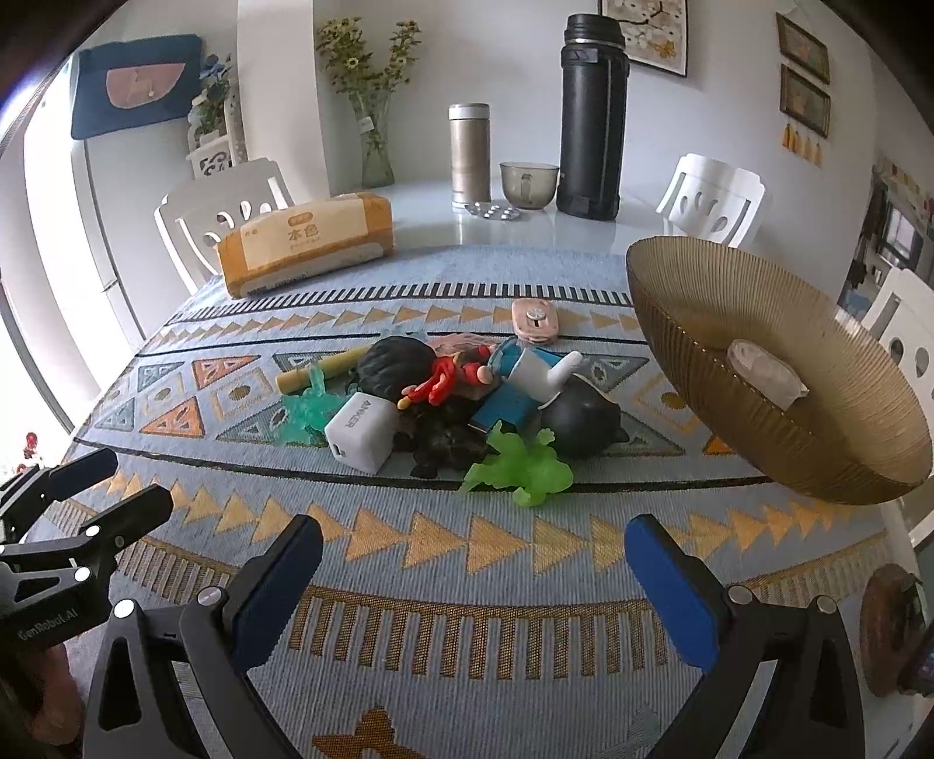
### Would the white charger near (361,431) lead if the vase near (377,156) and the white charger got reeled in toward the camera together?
Yes

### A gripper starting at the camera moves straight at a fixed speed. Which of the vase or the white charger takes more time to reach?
The vase

